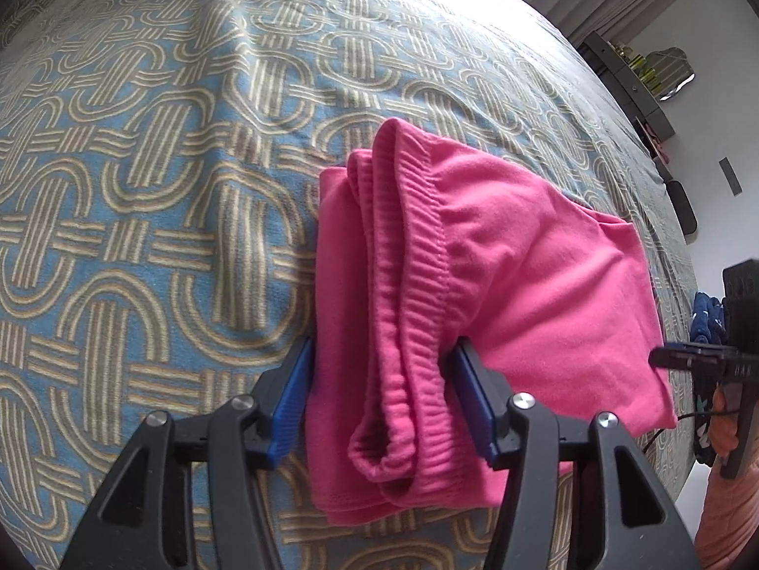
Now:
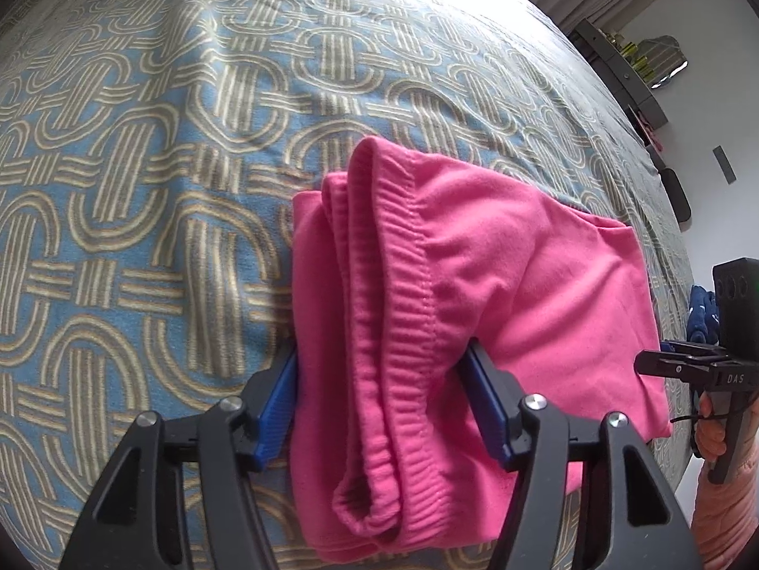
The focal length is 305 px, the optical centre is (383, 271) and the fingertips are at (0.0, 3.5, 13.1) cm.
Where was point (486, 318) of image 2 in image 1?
[496, 284]
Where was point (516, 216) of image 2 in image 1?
[521, 197]
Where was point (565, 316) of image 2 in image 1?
[568, 295]
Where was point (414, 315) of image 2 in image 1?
[430, 267]
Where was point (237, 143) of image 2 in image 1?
[268, 126]
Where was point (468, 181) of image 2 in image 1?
[477, 163]
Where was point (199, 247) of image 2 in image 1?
[232, 209]
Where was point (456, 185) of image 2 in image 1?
[467, 165]
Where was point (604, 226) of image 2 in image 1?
[606, 222]
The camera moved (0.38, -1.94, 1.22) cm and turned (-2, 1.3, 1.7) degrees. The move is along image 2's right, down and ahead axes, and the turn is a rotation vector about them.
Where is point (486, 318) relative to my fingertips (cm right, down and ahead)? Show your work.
In image 1: (496, 284)
Lens distortion: small
Without the rotation = (496, 284) rotated by (2, -1.3, -1.7) degrees = (488, 270)
Parallax in y = 270 - 318 = -48 px
Pixels from centre = 270 - 271 = -1 px
Depth = (focal length * move down - pixels from centre * move ahead) / parallax = (305 * (-1.94) - (-1) * 1.22) / (-48) = (-591.7 - (-1.22)) / (-48) = -590.48 / (-48) = 12.3 cm
Right of the camera ≈ 4.4 cm
Down from the camera ≈ 2.0 cm
From the fingertips = (right, down, depth) - fingertips = (4.4, 2.0, 12.3) - (0.0, 3.5, 13.1) = (4.4, -1.5, -0.8) cm
Between the fingers? maybe
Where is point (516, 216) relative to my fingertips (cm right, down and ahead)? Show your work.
In image 1: (521, 197)
Lens distortion: too large to triangulate
Depth ≈ 13.1 cm
Right of the camera ≈ 6.2 cm
Down from the camera ≈ -2.6 cm
From the fingertips = (right, down, depth) - fingertips = (6.2, -2.6, 13.1) - (0.0, 3.5, 13.1) = (6.2, -6.1, 0.0) cm
Between the fingers? no
